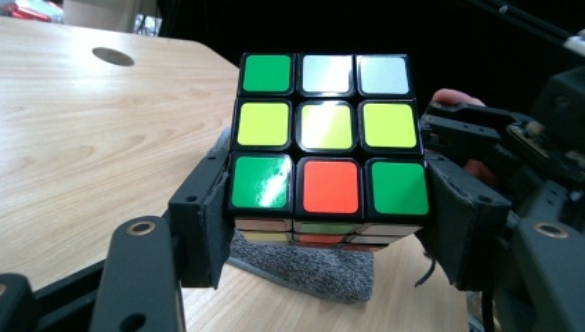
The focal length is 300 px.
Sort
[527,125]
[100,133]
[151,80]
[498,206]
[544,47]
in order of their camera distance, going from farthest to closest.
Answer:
[544,47], [151,80], [100,133], [527,125], [498,206]

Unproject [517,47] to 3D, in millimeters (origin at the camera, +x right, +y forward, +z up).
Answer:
(718, 950, 377)

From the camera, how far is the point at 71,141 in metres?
0.238

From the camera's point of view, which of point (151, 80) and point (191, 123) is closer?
point (191, 123)

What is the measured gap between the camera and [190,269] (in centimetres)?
7.5

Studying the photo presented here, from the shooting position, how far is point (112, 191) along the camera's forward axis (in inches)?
8.59

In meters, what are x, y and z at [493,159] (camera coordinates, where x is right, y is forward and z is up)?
(0.126, 0.188, 0.004)

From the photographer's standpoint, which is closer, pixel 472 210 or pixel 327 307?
pixel 472 210

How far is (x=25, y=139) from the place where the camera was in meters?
0.219

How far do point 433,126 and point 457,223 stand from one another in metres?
0.123

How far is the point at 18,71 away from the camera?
0.909 feet

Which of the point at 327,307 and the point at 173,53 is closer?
the point at 327,307

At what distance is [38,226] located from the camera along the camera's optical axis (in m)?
0.174

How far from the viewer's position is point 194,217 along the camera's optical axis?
0.232ft

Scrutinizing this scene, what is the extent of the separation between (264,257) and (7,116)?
22.5 centimetres

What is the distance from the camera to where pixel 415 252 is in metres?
0.350

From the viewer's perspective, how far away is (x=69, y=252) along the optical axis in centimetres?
17.1

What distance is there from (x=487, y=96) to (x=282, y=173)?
117.5cm

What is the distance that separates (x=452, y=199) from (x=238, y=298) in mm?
166

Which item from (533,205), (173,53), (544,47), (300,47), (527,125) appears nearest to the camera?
(533,205)

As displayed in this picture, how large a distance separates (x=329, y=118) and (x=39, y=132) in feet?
0.821

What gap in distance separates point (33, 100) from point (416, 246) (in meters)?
0.417

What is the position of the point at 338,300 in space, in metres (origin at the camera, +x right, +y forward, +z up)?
(0.036, 0.233, -0.105)
